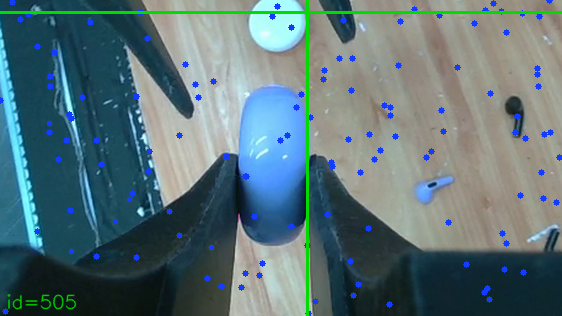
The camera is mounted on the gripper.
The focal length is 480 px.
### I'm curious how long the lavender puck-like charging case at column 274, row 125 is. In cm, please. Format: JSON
{"result_cm": 4.7}

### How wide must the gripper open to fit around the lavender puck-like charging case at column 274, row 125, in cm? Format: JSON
{"result_cm": 1.9}

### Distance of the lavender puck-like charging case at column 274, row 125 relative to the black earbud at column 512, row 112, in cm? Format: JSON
{"result_cm": 30.9}

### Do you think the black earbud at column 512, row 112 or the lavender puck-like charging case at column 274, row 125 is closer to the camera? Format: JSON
{"result": "lavender puck-like charging case"}

